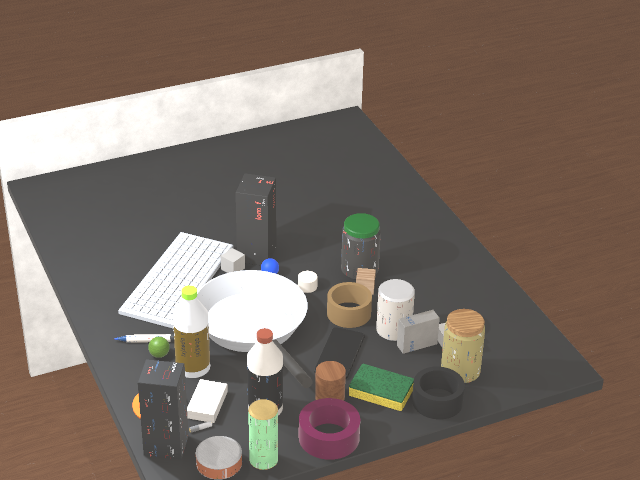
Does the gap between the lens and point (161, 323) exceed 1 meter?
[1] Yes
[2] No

[1] Yes

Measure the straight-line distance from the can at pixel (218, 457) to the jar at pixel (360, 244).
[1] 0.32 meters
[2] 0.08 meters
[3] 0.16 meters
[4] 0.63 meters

[4] 0.63 meters

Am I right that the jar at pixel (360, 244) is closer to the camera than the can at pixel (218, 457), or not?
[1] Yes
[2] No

[2] No

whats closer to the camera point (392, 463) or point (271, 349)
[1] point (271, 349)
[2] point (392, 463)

[1] point (271, 349)

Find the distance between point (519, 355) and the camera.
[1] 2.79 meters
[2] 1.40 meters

[1] 2.79 meters

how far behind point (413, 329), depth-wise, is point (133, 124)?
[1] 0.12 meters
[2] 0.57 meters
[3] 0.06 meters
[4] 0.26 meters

[2] 0.57 meters

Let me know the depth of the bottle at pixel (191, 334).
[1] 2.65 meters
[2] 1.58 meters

[1] 2.65 meters

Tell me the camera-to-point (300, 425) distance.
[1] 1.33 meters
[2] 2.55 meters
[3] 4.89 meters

[2] 2.55 meters

